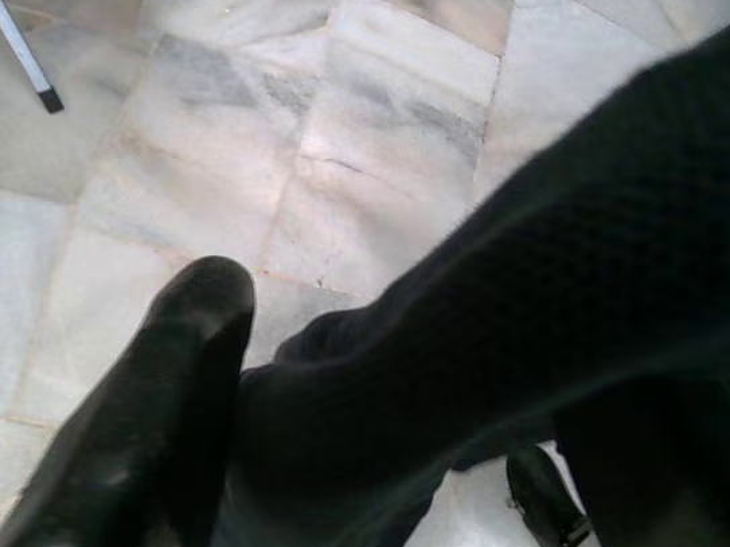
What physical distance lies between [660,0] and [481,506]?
1.015 meters

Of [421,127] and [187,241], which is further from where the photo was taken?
[421,127]

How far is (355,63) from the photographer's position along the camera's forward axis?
90.1cm

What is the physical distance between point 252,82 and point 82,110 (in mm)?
257

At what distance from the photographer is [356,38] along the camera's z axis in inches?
36.21

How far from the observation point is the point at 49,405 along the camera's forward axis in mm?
652

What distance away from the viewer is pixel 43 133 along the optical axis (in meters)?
0.776

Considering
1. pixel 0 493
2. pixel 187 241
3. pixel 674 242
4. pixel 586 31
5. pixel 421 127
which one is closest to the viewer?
pixel 674 242

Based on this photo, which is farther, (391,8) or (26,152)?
(391,8)

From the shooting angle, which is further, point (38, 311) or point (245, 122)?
point (245, 122)

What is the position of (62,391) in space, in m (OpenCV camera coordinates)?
(-0.371, 0.145, 0.660)

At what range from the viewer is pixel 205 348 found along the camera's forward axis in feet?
0.227

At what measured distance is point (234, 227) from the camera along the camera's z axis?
0.772 meters

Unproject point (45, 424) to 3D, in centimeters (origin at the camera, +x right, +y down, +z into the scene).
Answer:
(-38.3, 18.1, 64.5)

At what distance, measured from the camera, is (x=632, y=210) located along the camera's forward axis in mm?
65

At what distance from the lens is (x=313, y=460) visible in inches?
2.82

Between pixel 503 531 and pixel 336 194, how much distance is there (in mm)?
505

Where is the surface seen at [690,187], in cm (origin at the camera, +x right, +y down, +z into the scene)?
(3.6, -1.0, 6.1)

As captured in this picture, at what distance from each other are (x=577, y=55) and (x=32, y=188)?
3.032ft

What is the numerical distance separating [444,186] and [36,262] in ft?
1.929

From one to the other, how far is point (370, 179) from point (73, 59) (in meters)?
0.498

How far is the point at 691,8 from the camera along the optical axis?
42.71 inches

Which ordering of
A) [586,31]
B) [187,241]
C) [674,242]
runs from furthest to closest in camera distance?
[586,31], [187,241], [674,242]
